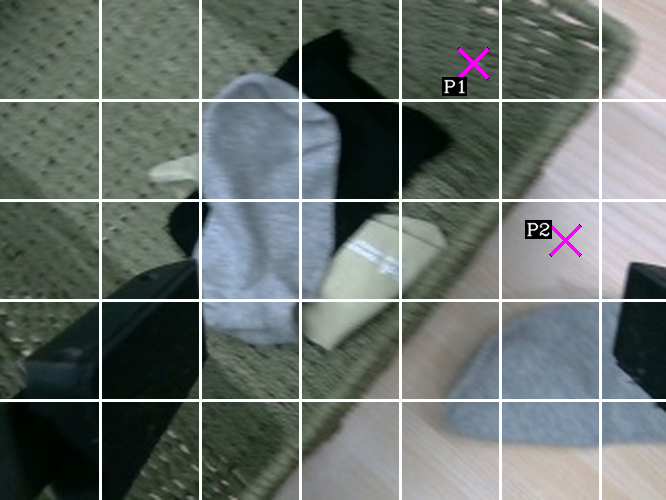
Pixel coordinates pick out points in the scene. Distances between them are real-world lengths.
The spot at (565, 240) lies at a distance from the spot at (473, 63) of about 111 mm.
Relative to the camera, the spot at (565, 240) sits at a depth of 246 mm.
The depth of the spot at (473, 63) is 212 mm.
